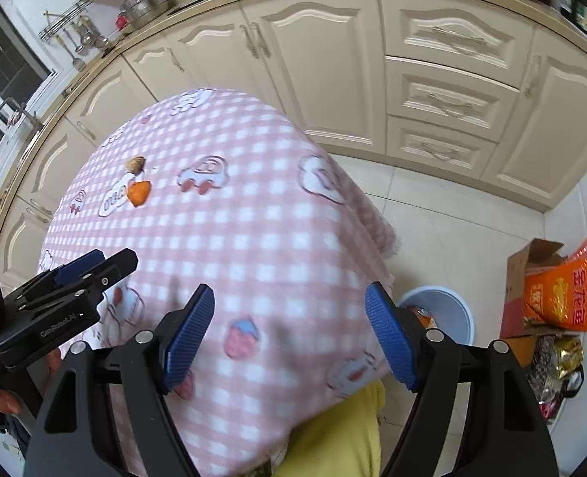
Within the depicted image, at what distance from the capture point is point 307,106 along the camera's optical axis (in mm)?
841

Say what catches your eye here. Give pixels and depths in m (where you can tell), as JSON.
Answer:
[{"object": "orange bag", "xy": [568, 292]}, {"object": "cardboard box", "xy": [532, 263]}, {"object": "light blue bin", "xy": [446, 310], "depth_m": 0.589}]

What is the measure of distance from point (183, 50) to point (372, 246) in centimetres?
101.0

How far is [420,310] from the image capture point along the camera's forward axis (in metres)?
0.690

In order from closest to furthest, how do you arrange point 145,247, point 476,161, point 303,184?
point 303,184, point 145,247, point 476,161

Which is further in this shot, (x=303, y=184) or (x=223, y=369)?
(x=303, y=184)

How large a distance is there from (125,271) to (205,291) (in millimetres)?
100

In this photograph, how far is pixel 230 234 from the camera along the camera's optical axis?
0.652 ft

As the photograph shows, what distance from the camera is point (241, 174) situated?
221 mm

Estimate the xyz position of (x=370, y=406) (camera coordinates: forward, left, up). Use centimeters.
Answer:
(33.9, -12.9, -28.6)

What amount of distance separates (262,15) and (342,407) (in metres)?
0.938

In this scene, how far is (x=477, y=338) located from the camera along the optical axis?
2.125 feet

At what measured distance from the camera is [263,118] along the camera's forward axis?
0.248 metres

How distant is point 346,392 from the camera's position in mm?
206

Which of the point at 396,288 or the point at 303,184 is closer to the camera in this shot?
the point at 303,184

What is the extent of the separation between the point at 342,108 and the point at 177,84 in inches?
30.97

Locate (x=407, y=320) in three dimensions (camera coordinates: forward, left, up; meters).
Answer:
(0.086, -0.044, -0.032)

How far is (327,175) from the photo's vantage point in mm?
206
